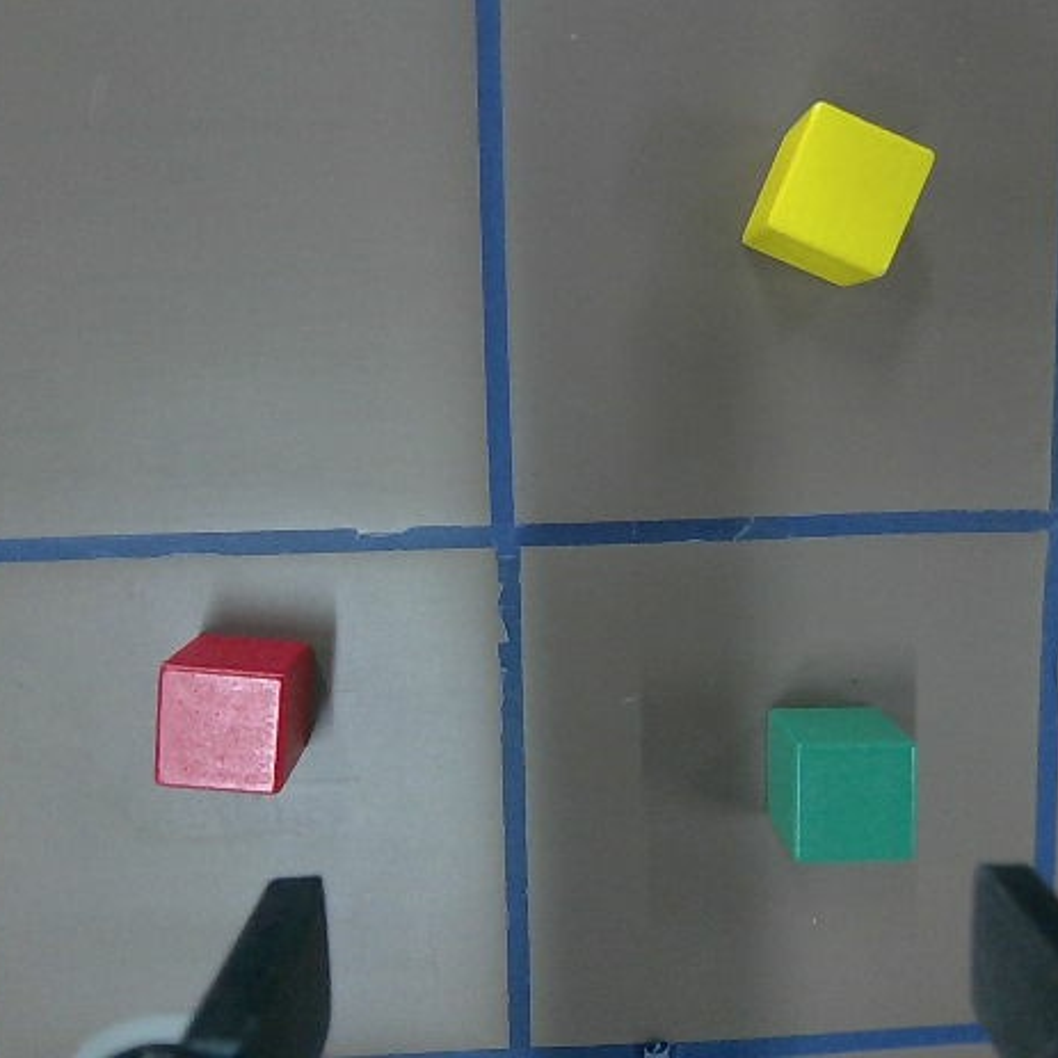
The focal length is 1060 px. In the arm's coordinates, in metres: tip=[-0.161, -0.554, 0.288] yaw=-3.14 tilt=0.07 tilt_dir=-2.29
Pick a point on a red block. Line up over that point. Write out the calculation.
Red block: at (236, 698)
Where the gripper would land: (560, 608)
Offset right in the picture ≈ -0.126 m
Offset up in the picture ≈ -0.025 m
Picture right, in the arm's axes = (cos(yaw), sin(yaw)) = (cos(-3.14), sin(-3.14)) = (-1.000, -0.002)
Picture up, in the arm's axes = (-sin(yaw), cos(yaw)) = (0.002, -1.000)
Move = offset right * picture right + offset up * picture up = -0.126 * (-1.000, -0.002) + (-0.025) * (0.002, -1.000) = (0.126, 0.025) m
Target = tip + move = (-0.161, -0.554) + (0.126, 0.025) = (-0.035, -0.529) m
Length of the move = sqrt(0.126^2 + 0.025^2) = 0.128 m
Lined up already (within 0.02 m)? 0.128 >= 0.02, so no
